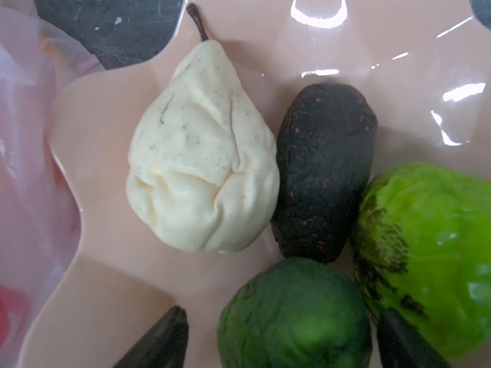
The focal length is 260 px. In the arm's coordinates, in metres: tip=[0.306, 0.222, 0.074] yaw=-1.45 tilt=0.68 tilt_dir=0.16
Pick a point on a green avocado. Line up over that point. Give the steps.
Green avocado: at (293, 329)
Spot straight below the gripper: (281, 318)
Error right in the image ≈ 0.004 m
Error up in the image ≈ 0.002 m
Image right, in the arm's axes = (cos(yaw), sin(yaw)) = (cos(-1.45), sin(-1.45)) = (0.121, -0.993)
Image up, in the arm's axes = (-sin(yaw), cos(yaw)) = (0.993, 0.121)
Move = error right · image right + error up · image up = 0.004 · (0.121, -0.993) + 0.002 · (0.993, 0.121) = (0.002, -0.004) m
Goal = tip + move = (0.306, 0.222) + (0.002, -0.004) = (0.308, 0.218) m
Distance to move = √(0.002² + (-0.004)²) = 0.004 m
Lined up before moving (within 0.02 m)? 0.004 < 0.02, so yes
